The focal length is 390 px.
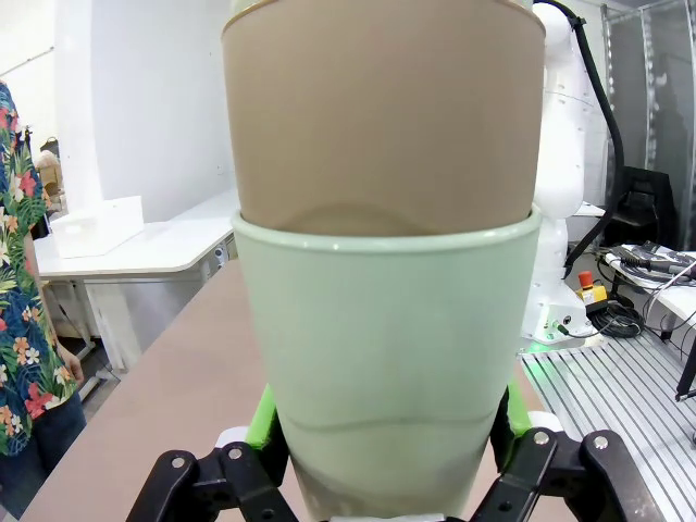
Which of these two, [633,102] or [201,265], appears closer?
[201,265]

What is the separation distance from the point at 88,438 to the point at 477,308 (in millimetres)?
528

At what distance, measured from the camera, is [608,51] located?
117.05 inches

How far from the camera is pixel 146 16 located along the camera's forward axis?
1831 mm

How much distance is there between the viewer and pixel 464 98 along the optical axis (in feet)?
0.205

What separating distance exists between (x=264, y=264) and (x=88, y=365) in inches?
106.09

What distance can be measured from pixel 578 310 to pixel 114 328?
2143 millimetres

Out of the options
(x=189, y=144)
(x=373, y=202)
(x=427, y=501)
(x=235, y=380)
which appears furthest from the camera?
(x=189, y=144)

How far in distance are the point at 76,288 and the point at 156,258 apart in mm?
1597

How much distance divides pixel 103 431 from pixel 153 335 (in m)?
1.872

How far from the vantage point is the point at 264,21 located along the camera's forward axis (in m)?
0.062

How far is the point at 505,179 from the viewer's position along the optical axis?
0.071 meters

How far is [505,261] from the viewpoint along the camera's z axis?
77 mm

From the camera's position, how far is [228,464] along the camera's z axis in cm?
9.3

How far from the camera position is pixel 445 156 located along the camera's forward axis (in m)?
0.066

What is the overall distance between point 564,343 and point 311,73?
2.971 feet

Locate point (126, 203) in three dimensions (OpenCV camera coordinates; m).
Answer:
(-0.868, -0.250, 1.352)

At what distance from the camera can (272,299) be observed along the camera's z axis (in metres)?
0.083

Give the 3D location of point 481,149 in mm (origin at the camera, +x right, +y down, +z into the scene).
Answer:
(24, -22, 67)

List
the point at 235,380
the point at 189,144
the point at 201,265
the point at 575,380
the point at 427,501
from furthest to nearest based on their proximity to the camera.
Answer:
the point at 189,144 → the point at 201,265 → the point at 575,380 → the point at 235,380 → the point at 427,501

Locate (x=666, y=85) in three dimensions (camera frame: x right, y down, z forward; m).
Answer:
(2.650, -1.533, 2.258)

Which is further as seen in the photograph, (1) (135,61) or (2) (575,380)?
(1) (135,61)

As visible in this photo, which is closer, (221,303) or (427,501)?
(427,501)
